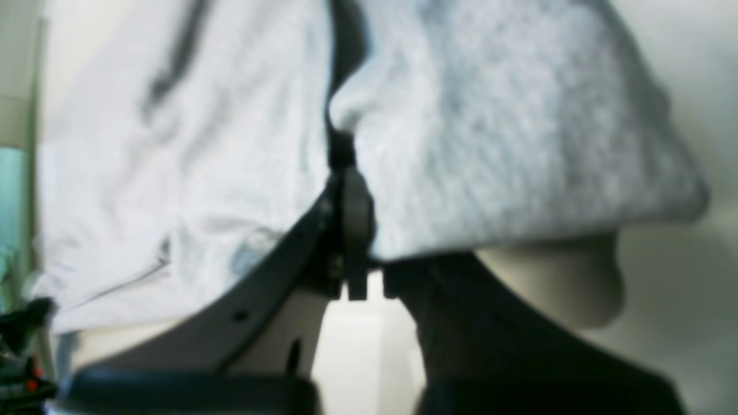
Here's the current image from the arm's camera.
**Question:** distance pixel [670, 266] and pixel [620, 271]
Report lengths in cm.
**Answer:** 1.4 centimetres

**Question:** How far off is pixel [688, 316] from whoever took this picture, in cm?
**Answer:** 10.0 centimetres

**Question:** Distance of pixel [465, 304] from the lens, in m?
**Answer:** 0.061 metres

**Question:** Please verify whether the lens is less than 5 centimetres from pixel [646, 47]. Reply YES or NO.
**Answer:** NO

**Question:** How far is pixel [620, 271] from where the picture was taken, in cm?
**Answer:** 11.0 centimetres

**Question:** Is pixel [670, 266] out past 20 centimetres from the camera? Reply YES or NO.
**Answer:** NO

